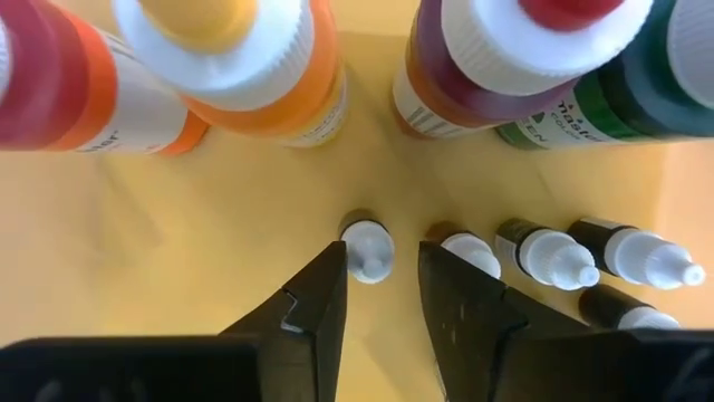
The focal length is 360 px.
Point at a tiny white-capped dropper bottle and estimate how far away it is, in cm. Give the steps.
Pixel: (366, 246)
Edge pixels: (362, 220), (377, 283)
Size in pixels = √((377 − 362)² + (283 − 220)²) = 65 px
Real size ≈ 2.3 cm
Depth = focal length × real size ÷ size in pixels = 360 × 2.3 ÷ 65 = 12.7 cm
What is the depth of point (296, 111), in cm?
7.1
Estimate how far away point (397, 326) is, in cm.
15.5
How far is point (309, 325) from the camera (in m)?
0.060
